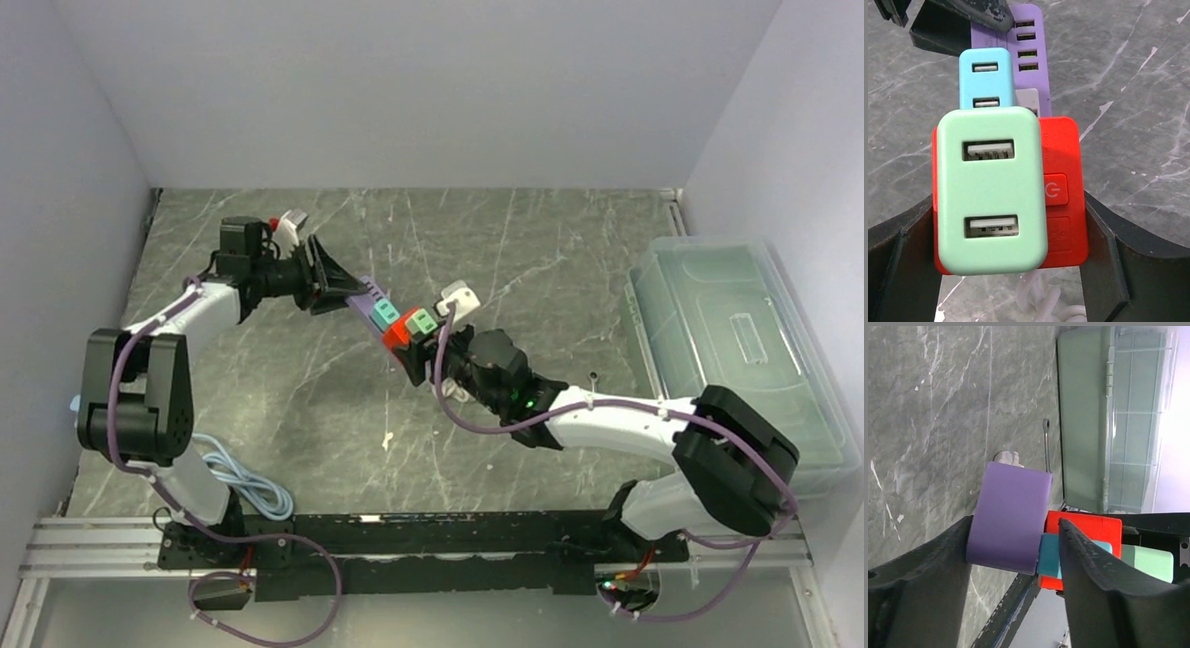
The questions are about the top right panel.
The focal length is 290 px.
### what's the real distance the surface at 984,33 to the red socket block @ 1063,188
12.7 cm

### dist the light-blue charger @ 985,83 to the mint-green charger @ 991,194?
6.3 cm

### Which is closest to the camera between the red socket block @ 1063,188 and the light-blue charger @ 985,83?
The red socket block

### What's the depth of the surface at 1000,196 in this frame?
9.5 cm

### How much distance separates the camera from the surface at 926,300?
10.6 cm

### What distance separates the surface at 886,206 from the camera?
32.6 cm

